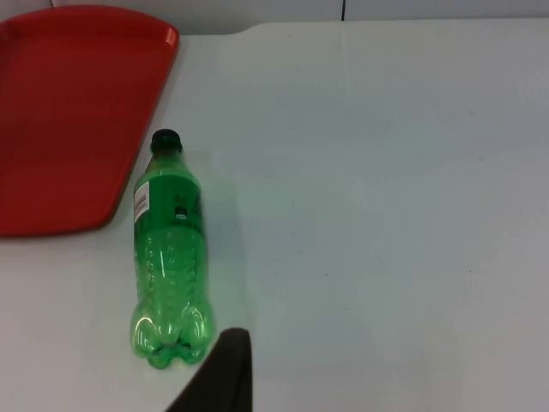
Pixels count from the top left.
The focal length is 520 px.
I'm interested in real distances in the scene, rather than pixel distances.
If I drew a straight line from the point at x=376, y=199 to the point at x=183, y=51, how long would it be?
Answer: 34 centimetres
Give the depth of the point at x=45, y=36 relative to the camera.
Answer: 70 centimetres
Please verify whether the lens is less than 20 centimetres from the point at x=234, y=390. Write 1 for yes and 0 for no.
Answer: 1
